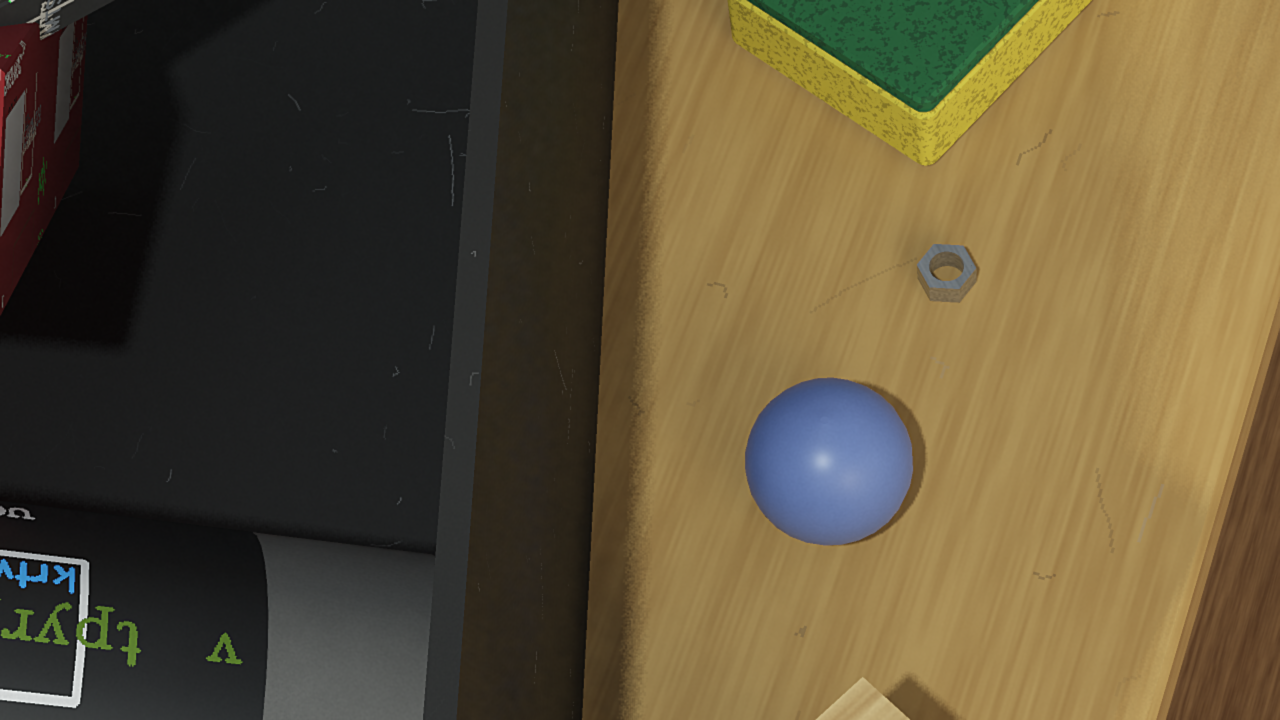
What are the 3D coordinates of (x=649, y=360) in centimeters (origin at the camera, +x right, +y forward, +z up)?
(0.2, 84.4, 0.0)

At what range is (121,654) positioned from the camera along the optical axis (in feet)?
2.226

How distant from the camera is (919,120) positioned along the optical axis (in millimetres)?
846

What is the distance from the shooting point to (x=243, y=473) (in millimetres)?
835

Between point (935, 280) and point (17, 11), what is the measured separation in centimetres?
23.6

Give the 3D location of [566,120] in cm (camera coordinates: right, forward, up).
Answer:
(-1.7, 78.5, 5.6)

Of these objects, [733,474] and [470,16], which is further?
[470,16]

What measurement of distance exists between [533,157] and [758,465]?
0.349 ft

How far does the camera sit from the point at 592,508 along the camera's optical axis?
0.823 m

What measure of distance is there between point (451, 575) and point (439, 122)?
10.93 inches

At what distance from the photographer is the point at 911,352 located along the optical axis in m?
0.837

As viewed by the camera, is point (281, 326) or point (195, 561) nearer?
point (195, 561)

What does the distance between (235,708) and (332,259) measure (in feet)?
0.677

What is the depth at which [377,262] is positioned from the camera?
86.3 centimetres

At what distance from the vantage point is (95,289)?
86.7 cm

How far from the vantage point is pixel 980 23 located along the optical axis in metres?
0.849

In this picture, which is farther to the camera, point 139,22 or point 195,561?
point 139,22
